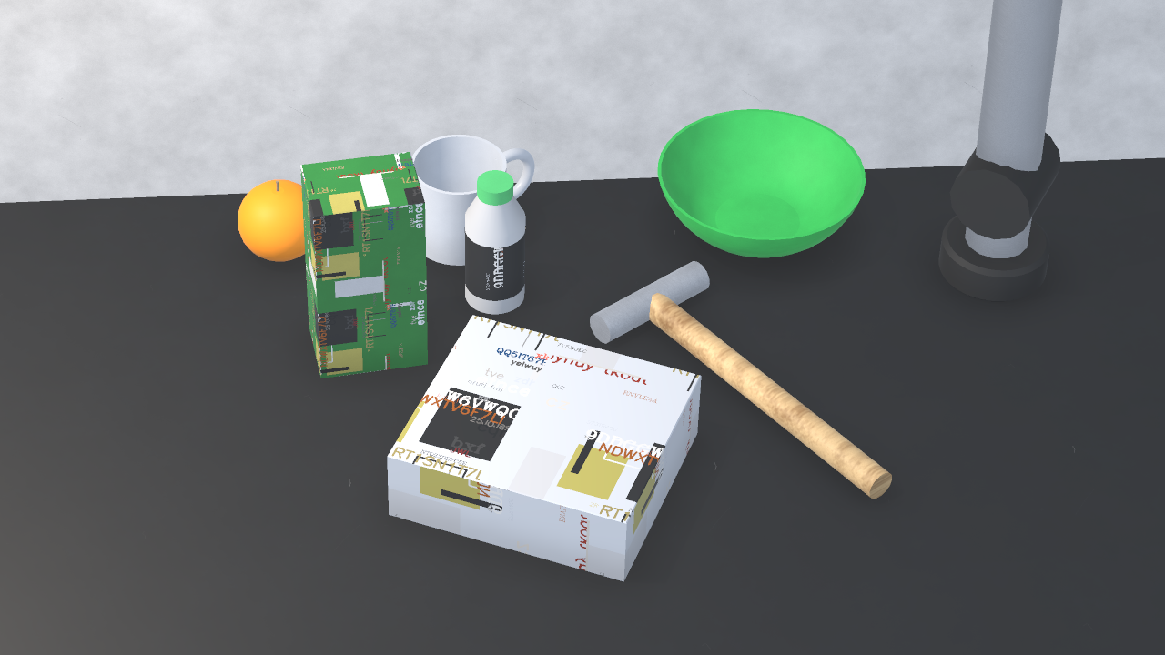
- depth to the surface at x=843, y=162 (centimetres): 257
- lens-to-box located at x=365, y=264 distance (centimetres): 234
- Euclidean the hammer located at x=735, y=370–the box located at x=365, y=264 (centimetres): 31
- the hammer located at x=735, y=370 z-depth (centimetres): 239
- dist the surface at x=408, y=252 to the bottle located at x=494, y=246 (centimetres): 11
